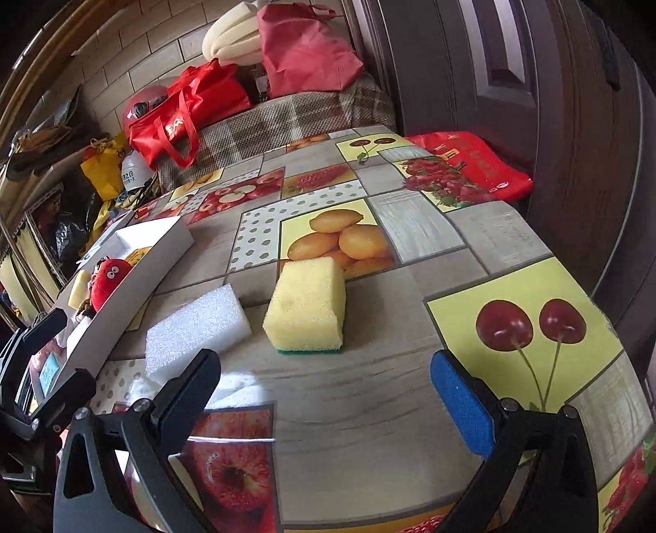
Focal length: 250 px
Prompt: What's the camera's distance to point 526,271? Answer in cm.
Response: 14.3 centimetres

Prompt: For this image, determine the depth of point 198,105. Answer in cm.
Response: 50.4 centimetres

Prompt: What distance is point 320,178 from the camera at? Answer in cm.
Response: 33.9 centimetres

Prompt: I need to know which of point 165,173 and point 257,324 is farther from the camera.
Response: point 165,173

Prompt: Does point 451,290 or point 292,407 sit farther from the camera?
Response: point 451,290

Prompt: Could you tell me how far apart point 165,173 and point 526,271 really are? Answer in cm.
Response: 89.5 centimetres

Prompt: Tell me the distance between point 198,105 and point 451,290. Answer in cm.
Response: 72.9 centimetres

